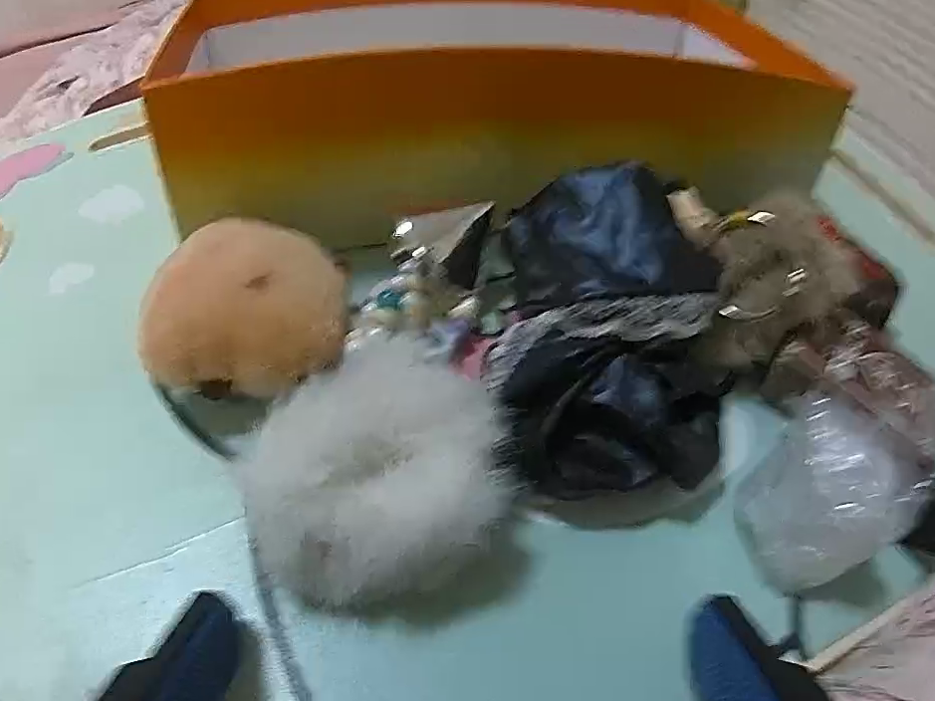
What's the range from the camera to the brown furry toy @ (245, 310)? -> Around 0.129 metres
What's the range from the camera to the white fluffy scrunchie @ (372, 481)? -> Around 0.109 metres
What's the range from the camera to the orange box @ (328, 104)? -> Around 0.142 metres
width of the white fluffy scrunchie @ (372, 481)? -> Around 0.050 metres
